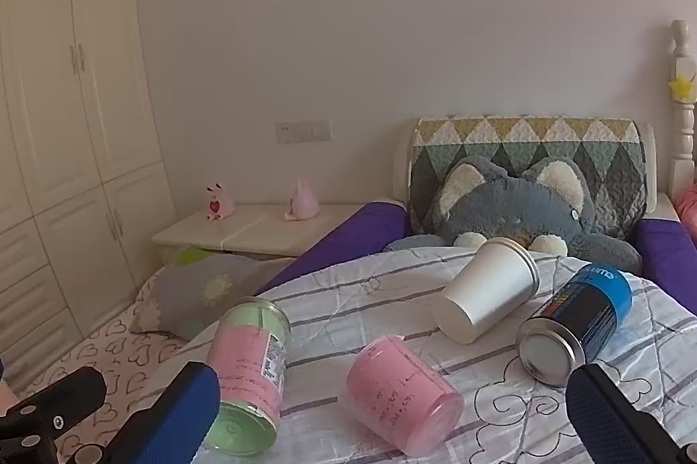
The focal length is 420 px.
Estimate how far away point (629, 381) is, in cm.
28.4
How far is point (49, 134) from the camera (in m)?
1.314
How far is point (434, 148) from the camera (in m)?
1.153
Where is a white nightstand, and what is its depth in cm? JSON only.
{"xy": [254, 227], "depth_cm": 148.0}
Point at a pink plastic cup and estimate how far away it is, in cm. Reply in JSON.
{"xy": [392, 391], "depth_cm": 25.4}
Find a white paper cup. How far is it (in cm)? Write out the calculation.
Pixel: (500, 278)
Edge pixels: (437, 323), (528, 254)
Apparent span = sqrt((528 - 437)^2 + (323 - 254)^2) = 114 px
Physical span ≈ 10.9 cm
Distance from the camera = focal length * physical span / apparent span = 420 * 10.9 / 114 = 40.2 cm
